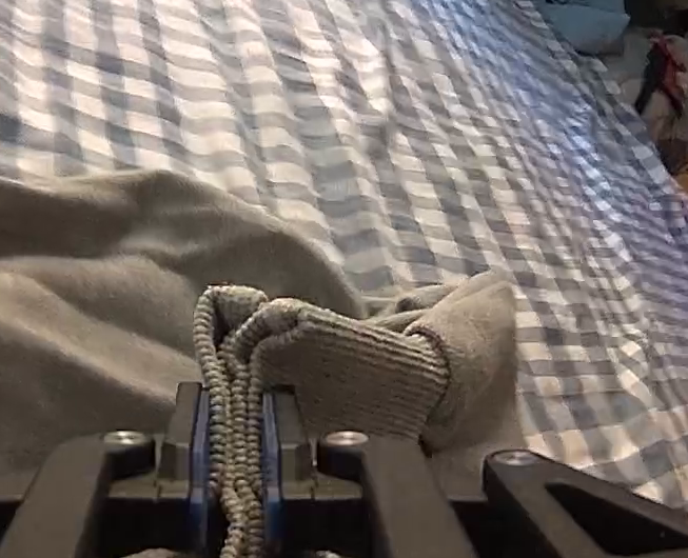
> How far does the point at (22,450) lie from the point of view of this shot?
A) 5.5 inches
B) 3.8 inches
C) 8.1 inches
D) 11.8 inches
C
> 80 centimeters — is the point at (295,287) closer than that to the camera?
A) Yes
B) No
A
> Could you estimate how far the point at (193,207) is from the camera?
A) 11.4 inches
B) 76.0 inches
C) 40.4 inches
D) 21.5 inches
A
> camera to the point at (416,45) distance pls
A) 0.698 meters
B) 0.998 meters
A
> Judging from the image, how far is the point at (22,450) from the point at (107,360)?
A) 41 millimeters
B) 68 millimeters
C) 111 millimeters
A
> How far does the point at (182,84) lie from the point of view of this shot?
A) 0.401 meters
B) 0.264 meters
A
